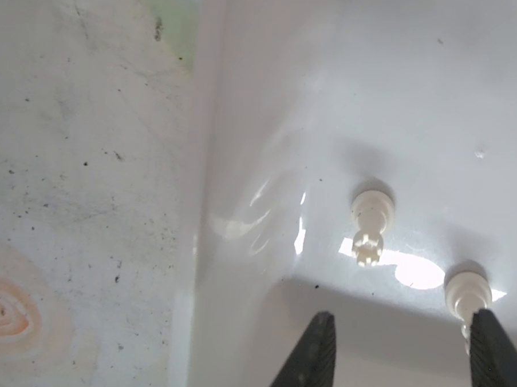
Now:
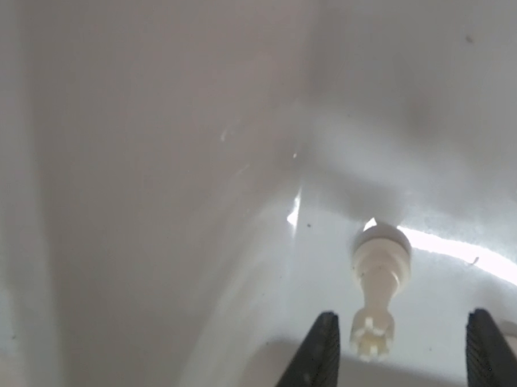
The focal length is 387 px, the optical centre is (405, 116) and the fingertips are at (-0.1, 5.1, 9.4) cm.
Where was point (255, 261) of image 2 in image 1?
[278, 206]
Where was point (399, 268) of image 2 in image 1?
[387, 209]
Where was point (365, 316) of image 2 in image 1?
[362, 235]
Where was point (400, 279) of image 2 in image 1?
[387, 216]
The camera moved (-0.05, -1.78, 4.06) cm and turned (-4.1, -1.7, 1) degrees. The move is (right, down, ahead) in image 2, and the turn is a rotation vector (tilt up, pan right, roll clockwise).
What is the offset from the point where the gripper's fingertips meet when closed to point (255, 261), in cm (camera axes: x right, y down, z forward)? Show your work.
Same point in image 1: (278, 206)
Lens distortion: small
Without the rotation = (278, 206) rotated by (4.1, 1.7, -1) degrees = (294, 179)
Disparity in y = 179 - 261 = -82 px
Pixels from centre = 179 - 116 = 63 px
Depth = (focal length * move down - pixels from centre * move ahead) / disparity = (387 * (-1.78) - 63 * 4.06) / (-82) = (-688.86 - 255.78) / (-82) = -944.64 / (-82) = 11.5 cm
Right of the camera: about -4.4 cm
Down from the camera: about 4.0 cm
Offset = (right, down, depth) - fingertips = (-4.4, 4.0, 11.5) - (-0.1, 5.1, 9.4) = (-4.3, -1.1, 2.1) cm
Would the fingertips close on that exact spot? no
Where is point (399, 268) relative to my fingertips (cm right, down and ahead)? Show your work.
Same point in image 1: (387, 209)
Lens distortion: small
Without the rotation = (387, 209) rotated by (4.1, 1.7, -1) degrees = (400, 180)
Disparity in y = 180 - 268 = -88 px
Pixels from centre = 180 - 116 = 64 px
Depth = (focal length * move down - pixels from centre * move ahead) / disparity = (387 * (-1.78) - 64 * 4.06) / (-88) = (-688.86 - 259.84) / (-88) = -948.7 / (-88) = 10.8 cm
Right of the camera: about -0.1 cm
Down from the camera: about 4.0 cm
Offset = (right, down, depth) - fingertips = (-0.1, 4.0, 10.8) - (-0.1, 5.1, 9.4) = (0.0, -1.1, 1.4) cm
Would the fingertips close on that exact spot? no
